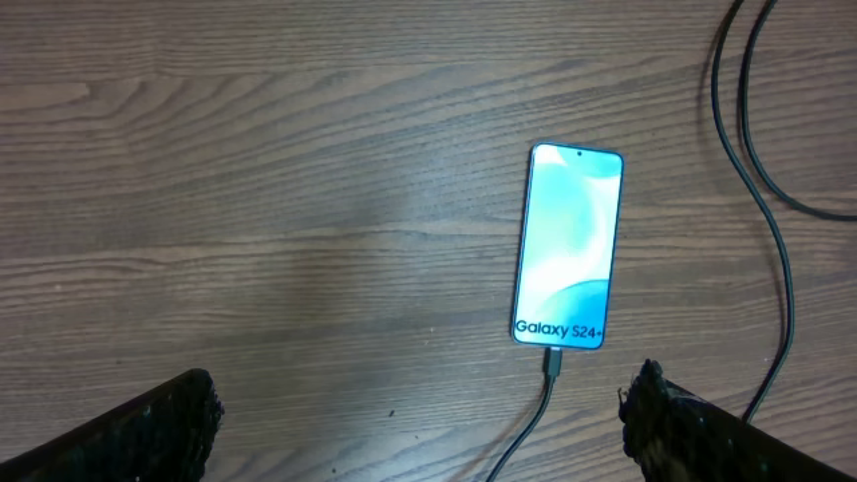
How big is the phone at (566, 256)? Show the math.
Actual span ≈ 15.6 cm
Opposite edges: (556, 346), (579, 147)
Span in pixels = √((579 − 556)² + (346 − 147)²) = 200 px
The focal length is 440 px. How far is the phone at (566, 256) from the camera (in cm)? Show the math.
Depth = focal length × actual span / span in pixels = 440 × 15.6 / 200 = 34.3 cm
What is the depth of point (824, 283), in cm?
37.3
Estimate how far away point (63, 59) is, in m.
0.311
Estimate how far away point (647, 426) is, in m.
0.093
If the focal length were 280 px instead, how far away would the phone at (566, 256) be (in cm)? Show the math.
Depth = focal length × actual span / span in pixels = 280 × 15.6 / 200 = 21.8 cm
